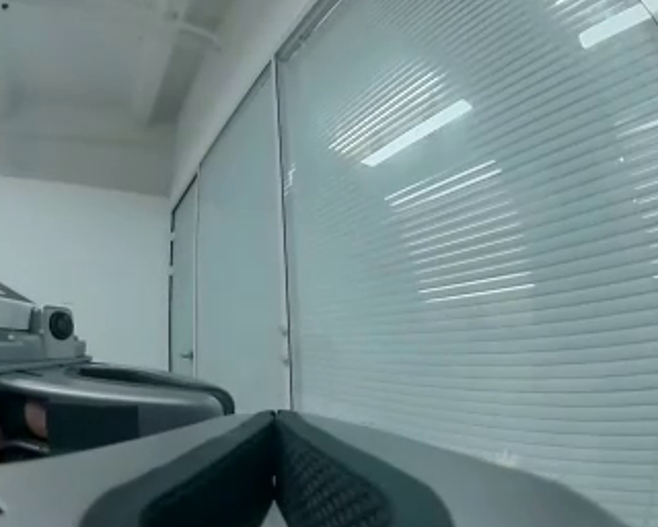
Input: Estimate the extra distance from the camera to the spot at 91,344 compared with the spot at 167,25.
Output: 0.31m
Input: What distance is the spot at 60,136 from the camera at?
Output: 2.24m
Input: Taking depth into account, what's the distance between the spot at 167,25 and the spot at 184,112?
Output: 0.86m
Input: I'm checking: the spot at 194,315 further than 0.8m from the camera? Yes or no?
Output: yes
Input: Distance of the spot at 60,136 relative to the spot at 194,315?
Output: 2.43m
